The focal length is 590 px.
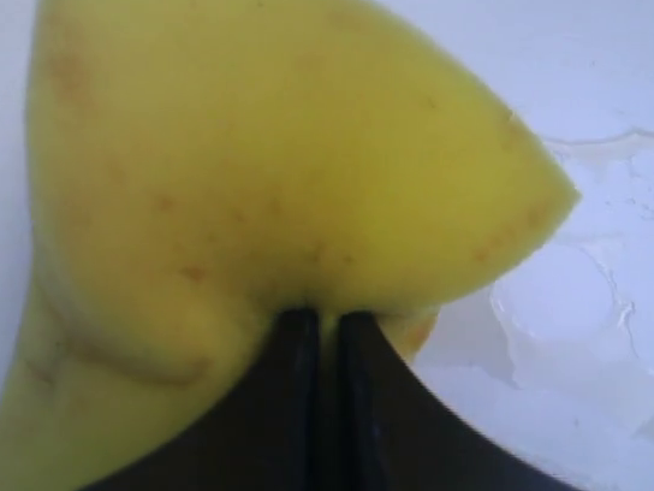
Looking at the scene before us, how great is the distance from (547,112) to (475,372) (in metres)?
0.073

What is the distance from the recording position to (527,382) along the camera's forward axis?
151mm

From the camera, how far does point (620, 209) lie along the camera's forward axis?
0.158m

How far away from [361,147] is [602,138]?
7.1 cm

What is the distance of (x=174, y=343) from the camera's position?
0.420 ft

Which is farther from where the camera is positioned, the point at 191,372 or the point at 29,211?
the point at 29,211

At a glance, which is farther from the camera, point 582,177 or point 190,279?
point 582,177

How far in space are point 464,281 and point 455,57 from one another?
6.3 cm

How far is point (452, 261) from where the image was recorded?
14.1 cm

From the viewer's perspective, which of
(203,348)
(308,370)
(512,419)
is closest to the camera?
(308,370)

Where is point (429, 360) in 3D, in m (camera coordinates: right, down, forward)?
(0.026, 0.029, 0.152)

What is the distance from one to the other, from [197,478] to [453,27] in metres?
0.145

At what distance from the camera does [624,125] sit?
0.162m

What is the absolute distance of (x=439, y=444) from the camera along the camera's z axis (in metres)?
0.070

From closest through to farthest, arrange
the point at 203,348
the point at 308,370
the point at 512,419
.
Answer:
1. the point at 308,370
2. the point at 203,348
3. the point at 512,419

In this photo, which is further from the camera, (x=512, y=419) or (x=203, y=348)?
(x=512, y=419)

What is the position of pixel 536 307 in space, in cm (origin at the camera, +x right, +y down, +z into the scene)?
(5.4, 1.6, 15.4)

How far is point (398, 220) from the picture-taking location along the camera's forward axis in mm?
134

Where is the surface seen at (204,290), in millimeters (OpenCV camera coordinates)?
(-27, 10, 132)

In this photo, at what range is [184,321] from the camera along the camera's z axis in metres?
0.129

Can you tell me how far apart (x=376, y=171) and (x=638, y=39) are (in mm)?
92

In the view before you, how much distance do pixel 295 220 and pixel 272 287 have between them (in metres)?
0.016

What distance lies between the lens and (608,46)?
0.545 feet
